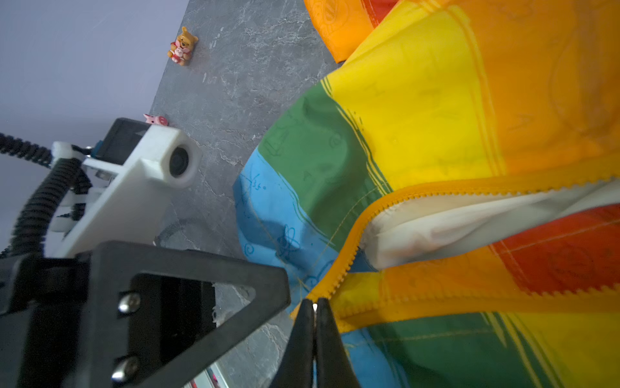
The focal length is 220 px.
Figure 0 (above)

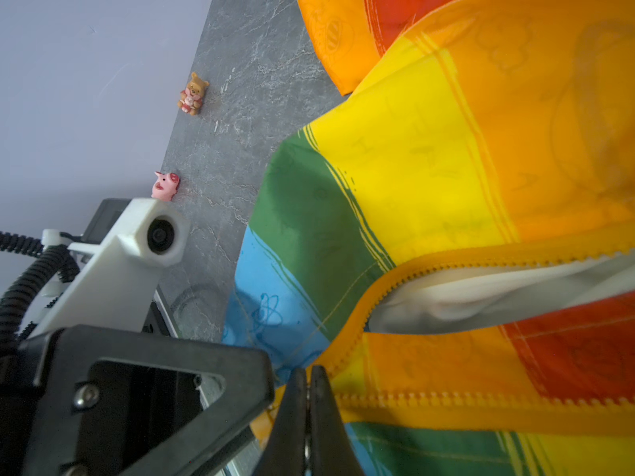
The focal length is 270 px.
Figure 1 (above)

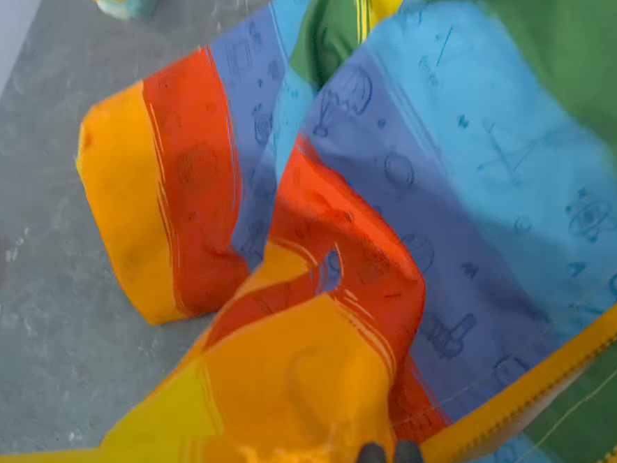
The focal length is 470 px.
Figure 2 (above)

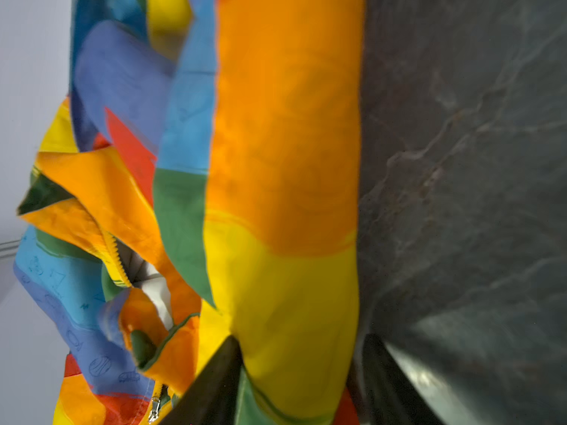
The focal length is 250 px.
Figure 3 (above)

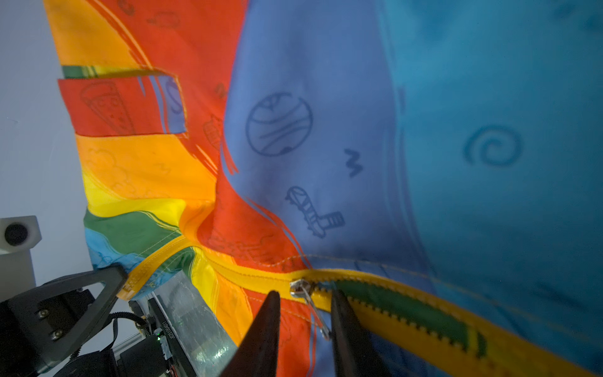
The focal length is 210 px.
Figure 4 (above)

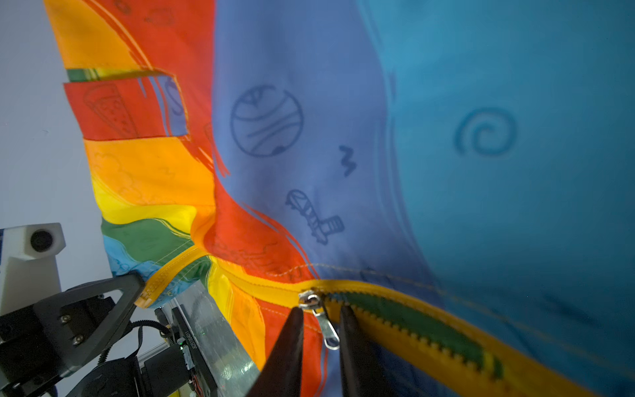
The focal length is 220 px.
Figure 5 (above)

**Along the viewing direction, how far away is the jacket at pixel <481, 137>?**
4.4 cm

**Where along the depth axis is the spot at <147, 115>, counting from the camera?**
10.4 cm

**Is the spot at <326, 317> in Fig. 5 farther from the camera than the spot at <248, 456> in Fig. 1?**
Nope

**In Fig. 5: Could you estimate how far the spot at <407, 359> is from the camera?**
7.4 cm

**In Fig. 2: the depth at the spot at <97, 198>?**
33.0 cm

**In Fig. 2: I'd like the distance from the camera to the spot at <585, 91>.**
16.0 cm

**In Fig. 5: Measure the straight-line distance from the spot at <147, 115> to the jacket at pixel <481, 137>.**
13.0 cm

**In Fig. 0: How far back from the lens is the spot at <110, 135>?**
13.5 cm

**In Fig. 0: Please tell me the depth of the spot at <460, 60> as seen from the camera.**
9.0 cm

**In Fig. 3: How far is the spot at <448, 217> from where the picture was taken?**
7.5 cm

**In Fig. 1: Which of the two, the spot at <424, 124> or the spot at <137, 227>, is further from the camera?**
The spot at <137, 227>

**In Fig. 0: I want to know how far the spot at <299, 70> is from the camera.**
20.8 cm

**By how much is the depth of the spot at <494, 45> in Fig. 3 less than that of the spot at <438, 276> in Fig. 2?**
13.1 cm

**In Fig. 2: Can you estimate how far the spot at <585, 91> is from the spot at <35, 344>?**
41.6 cm

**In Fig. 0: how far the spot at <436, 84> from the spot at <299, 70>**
14.5 cm

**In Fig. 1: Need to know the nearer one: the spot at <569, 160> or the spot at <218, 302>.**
The spot at <569, 160>

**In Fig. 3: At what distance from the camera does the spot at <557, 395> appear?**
6.4 cm

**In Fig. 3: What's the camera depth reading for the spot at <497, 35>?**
5.8 cm

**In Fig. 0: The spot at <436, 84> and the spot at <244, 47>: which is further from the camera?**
The spot at <244, 47>

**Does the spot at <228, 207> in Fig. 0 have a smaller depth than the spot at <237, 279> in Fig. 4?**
Nope

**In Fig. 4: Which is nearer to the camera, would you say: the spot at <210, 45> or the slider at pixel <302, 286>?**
The spot at <210, 45>

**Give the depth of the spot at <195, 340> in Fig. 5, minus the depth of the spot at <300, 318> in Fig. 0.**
30.4 cm

